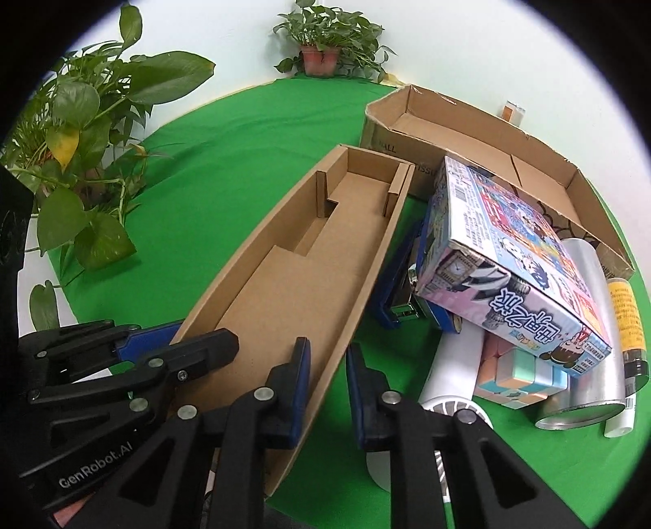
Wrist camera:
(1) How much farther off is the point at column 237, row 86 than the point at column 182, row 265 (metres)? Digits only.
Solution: 0.463
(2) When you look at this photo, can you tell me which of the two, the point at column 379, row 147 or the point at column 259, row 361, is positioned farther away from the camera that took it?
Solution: point at column 379, row 147
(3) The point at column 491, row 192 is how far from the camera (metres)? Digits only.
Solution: 0.147
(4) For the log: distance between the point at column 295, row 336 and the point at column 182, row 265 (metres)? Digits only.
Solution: 0.124
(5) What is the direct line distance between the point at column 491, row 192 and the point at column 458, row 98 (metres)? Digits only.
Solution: 0.955
